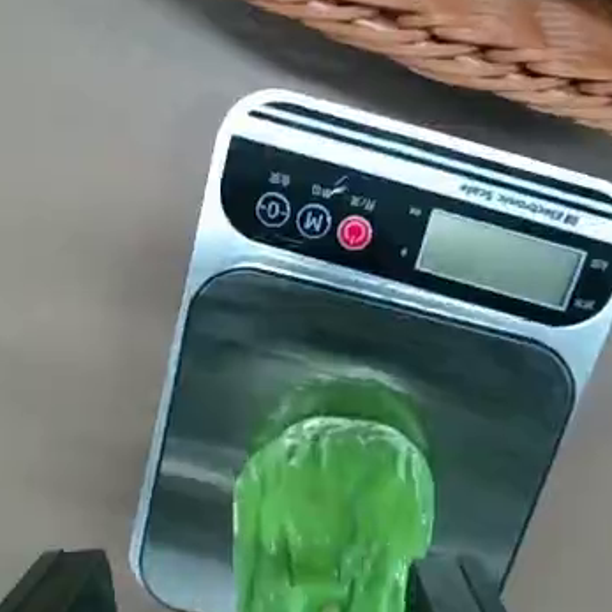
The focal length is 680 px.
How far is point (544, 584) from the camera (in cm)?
29.4
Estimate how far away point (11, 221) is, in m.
0.260
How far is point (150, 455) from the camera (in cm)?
26.1
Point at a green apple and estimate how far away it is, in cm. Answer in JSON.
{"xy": [332, 549], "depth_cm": 18.5}
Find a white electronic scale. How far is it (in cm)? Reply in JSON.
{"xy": [403, 302], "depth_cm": 23.9}
